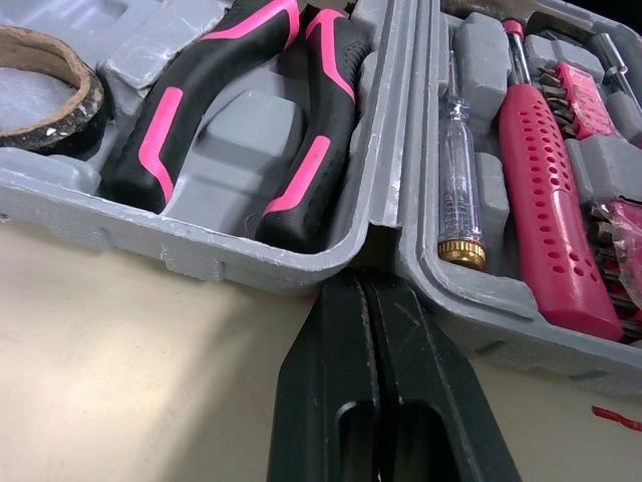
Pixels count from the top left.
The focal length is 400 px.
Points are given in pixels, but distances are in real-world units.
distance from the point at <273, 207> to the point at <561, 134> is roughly 0.117 m
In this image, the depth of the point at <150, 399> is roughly 0.080 m.
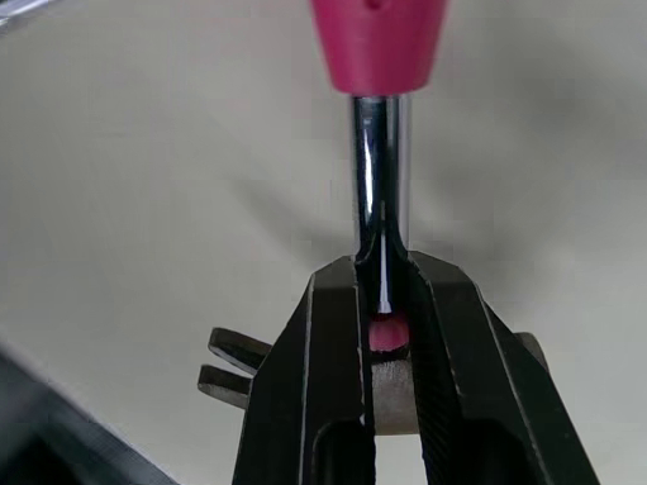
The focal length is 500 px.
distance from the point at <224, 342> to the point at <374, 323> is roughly 0.038 m
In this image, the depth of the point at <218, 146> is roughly 0.139 m.
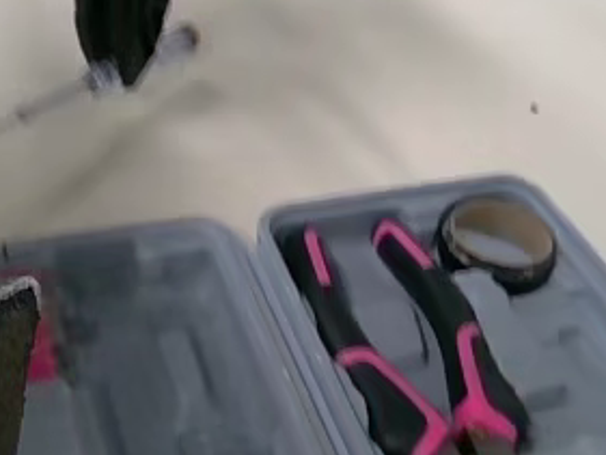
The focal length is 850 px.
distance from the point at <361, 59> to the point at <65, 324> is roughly 0.239 m
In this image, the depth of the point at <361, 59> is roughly 0.444 m.
